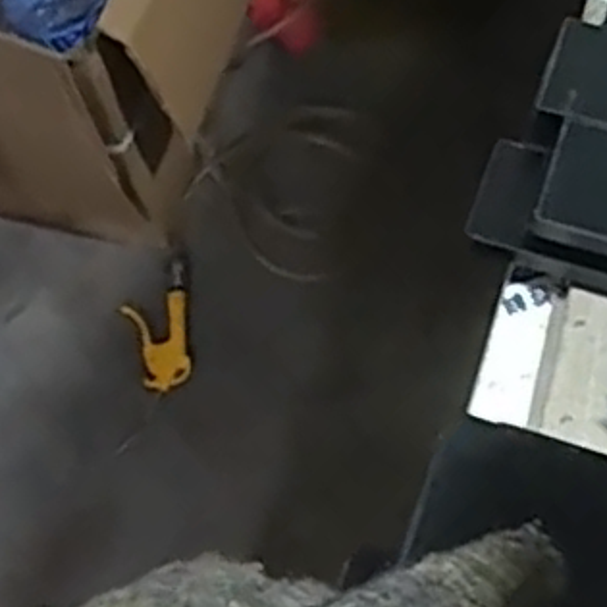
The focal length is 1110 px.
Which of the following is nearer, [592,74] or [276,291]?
[592,74]

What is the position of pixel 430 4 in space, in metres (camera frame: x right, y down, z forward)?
(0.180, -0.423, 1.541)

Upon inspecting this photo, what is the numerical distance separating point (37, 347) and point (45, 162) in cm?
25.0

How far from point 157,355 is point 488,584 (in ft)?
4.047

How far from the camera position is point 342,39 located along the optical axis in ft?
5.205

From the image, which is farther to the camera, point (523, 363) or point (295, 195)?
point (295, 195)

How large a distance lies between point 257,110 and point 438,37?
0.937 feet

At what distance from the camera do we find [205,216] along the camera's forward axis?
159.2cm

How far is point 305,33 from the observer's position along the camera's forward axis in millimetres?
1590

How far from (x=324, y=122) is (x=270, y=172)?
10.7 centimetres

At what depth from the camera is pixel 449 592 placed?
261 millimetres

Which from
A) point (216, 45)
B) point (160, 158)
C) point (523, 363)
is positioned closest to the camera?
point (523, 363)

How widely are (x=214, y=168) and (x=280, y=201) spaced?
0.108 meters

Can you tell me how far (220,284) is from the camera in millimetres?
1567

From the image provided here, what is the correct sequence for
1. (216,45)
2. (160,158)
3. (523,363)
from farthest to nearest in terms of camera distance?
(160,158) > (216,45) > (523,363)

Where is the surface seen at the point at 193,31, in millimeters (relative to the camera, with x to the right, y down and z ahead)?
(-127, -314, 1269)

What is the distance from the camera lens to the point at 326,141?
5.202ft

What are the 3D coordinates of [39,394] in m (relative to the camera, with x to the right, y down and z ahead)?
(-0.350, 0.119, 1.495)

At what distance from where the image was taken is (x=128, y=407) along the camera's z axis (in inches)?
57.66

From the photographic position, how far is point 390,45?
1.573 meters

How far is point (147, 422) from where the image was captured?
1.454 m

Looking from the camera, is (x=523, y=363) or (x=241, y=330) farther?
(x=241, y=330)

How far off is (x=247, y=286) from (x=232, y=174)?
17.1cm
